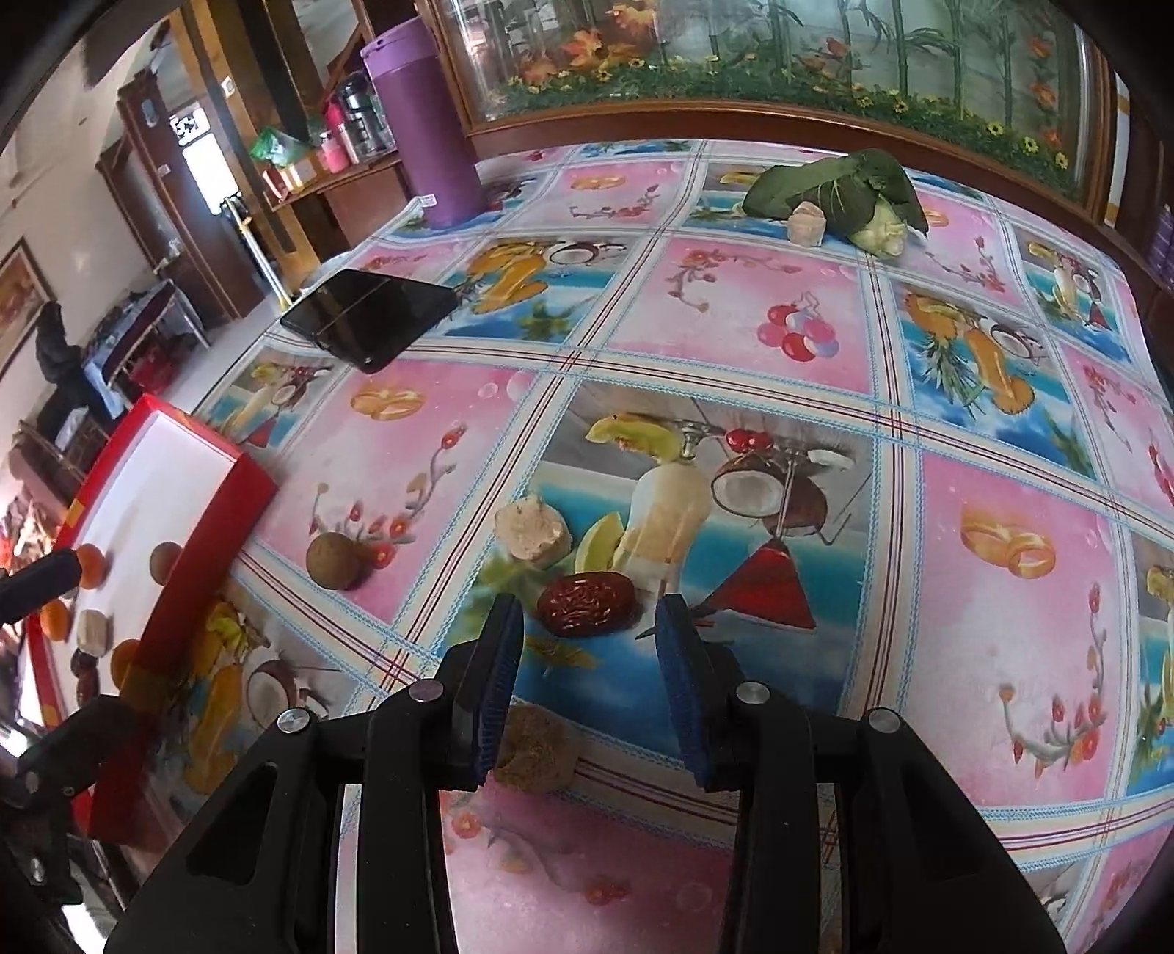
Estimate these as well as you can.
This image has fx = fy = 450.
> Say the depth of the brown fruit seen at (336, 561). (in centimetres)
14.7 cm
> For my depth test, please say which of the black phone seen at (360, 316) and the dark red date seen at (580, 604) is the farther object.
The black phone
